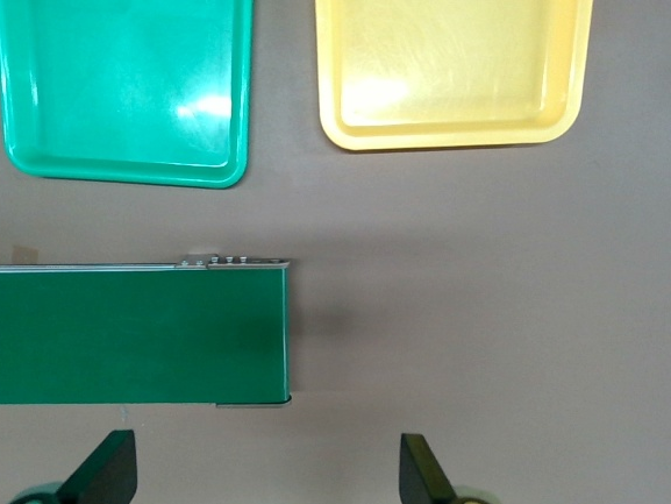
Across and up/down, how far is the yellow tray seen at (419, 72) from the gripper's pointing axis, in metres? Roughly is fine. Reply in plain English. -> To center the yellow tray seen at (419, 72) on the tool axis, the gripper moves 0.14 metres right and 0.24 metres up.
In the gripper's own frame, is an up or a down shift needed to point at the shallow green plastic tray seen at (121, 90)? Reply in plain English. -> In the gripper's frame, the vertical direction toward the shallow green plastic tray seen at (121, 90) is up.
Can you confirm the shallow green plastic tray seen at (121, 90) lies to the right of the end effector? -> No.
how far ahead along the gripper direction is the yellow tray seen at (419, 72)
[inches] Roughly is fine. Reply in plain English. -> The remaining forward travel before the fingers are even with the yellow tray seen at (419, 72) is 13 inches.
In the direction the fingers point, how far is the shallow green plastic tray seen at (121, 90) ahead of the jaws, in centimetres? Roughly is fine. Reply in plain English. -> Ignoring sideways offset, the shallow green plastic tray seen at (121, 90) is ahead of the fingertips along the approach axis by 34 centimetres.
